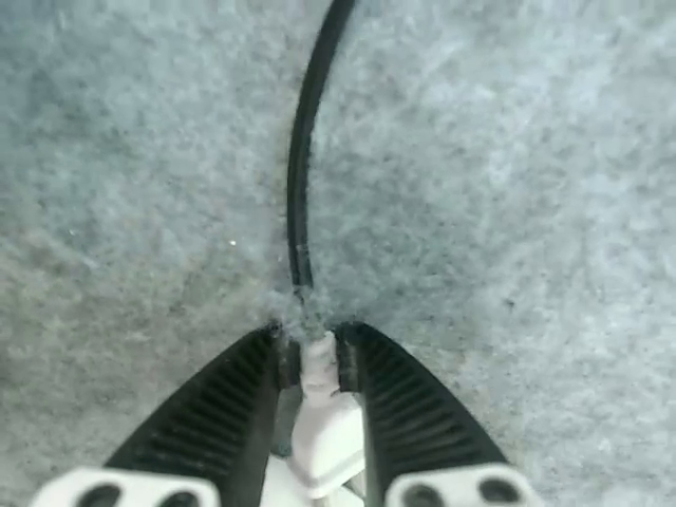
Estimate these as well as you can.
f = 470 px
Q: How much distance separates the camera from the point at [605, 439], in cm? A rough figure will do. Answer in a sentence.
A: The point at [605, 439] lies at roughly 11 centimetres from the camera.
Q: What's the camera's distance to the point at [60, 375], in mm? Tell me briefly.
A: The point at [60, 375] sits 128 millimetres from the camera.
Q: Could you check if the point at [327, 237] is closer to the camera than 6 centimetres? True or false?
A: False
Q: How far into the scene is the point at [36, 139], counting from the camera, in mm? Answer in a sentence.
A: The estimated depth of the point at [36, 139] from the camera is 98 millimetres.
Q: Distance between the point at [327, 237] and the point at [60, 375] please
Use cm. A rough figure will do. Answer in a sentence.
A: The direct distance between the point at [327, 237] and the point at [60, 375] works out to 9 centimetres.
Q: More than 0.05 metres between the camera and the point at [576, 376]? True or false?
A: True
